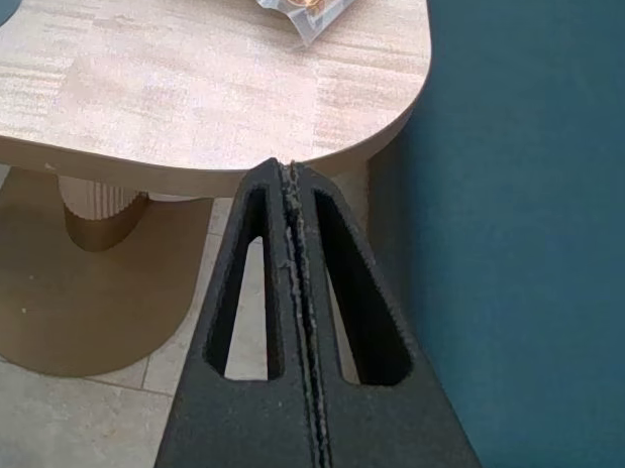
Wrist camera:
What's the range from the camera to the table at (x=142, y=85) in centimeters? approx. 33 centimetres
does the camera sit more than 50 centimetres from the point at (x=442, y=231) yes
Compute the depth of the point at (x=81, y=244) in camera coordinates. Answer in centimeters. approx. 105 centimetres
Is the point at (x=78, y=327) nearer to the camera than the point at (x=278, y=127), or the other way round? the point at (x=278, y=127)
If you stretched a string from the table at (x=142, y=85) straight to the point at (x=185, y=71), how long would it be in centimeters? approx. 3 centimetres
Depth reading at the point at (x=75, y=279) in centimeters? approx. 103 centimetres
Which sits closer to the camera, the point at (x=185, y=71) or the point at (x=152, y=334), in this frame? the point at (x=185, y=71)
